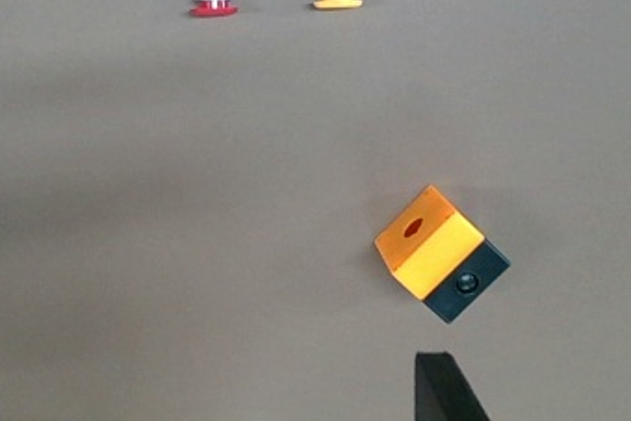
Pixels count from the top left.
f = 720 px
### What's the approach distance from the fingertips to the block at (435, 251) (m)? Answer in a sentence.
The forward distance from the fingertips along the gripper's pointing direction to the block at (435, 251) is 0.384 m.

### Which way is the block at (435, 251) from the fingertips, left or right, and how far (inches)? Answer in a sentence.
The lateral shift required before the jaws line up with the block at (435, 251) is 6.2 in right.

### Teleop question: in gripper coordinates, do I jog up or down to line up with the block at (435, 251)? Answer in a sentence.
To aim directly at the block at (435, 251), the end effector must shift, in its own frame, down.

